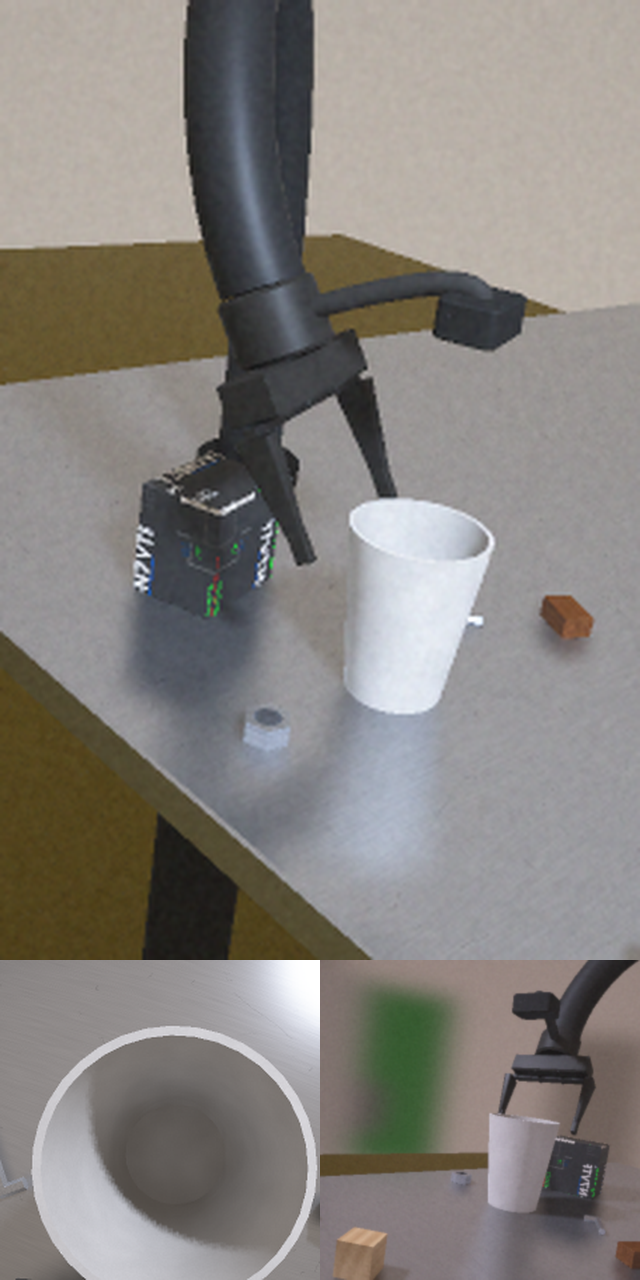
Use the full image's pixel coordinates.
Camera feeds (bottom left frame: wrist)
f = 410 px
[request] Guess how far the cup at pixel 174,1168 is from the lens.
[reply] The cup at pixel 174,1168 is at a depth of 22.8 centimetres.
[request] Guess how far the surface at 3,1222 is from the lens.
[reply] The surface at 3,1222 is at a depth of 23.5 centimetres.
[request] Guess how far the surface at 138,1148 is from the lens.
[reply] The surface at 138,1148 is at a depth of 22.9 centimetres.
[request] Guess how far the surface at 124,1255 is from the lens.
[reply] The surface at 124,1255 is at a depth of 14.5 centimetres.
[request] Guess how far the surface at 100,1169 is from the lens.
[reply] The surface at 100,1169 is at a depth of 18.2 centimetres.
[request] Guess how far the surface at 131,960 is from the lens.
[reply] The surface at 131,960 is at a depth of 23.8 centimetres.
